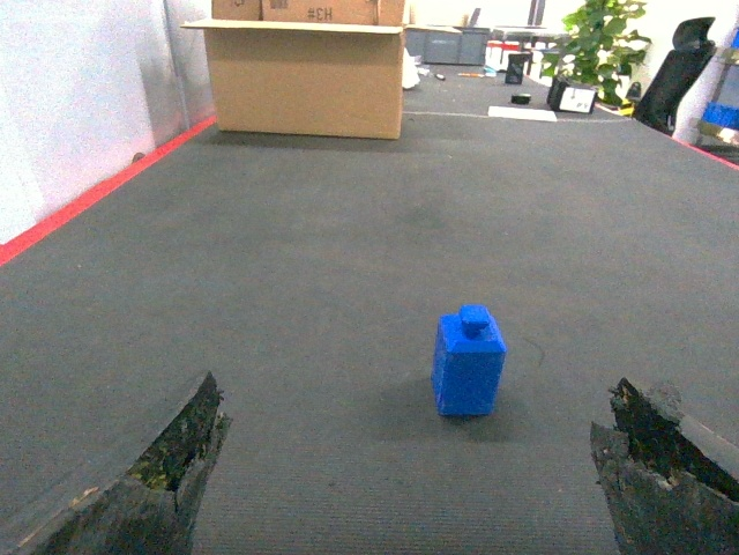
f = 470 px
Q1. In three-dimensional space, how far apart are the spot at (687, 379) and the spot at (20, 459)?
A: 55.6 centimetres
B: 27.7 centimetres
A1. A

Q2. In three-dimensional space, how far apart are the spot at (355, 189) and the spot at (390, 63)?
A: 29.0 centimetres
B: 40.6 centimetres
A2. B

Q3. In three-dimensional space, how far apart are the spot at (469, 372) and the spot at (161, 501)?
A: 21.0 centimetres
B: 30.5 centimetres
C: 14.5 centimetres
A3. B

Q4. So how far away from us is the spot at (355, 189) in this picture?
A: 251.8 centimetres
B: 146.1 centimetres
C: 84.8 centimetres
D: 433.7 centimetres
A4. C

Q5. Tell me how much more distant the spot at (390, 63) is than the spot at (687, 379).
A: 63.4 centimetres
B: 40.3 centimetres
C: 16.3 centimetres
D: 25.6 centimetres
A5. A

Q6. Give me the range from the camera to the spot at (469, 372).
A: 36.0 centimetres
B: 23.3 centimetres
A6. A

